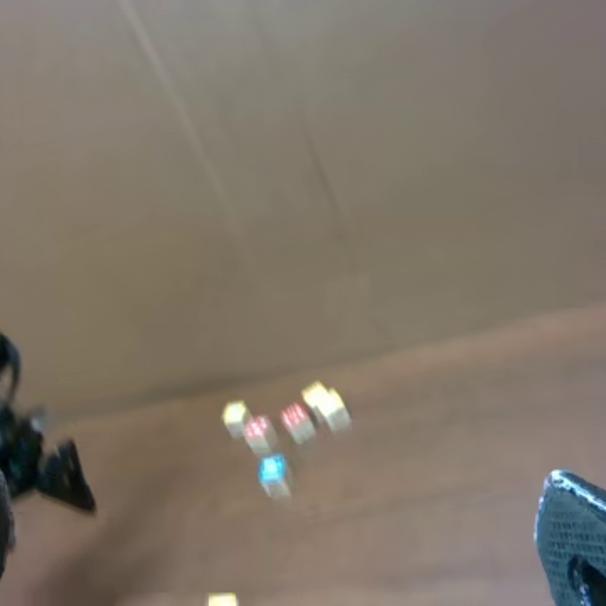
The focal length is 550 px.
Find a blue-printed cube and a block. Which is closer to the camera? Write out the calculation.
Blue-printed cube: at (273, 477), depth ≈ 65.3 cm
Block: at (297, 419), depth ≈ 72.5 cm
Comparison: 65.3 < 72.5
Closer to the camera: blue-printed cube
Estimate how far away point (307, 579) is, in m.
0.55
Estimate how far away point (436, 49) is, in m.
0.59
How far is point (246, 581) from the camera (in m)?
0.57
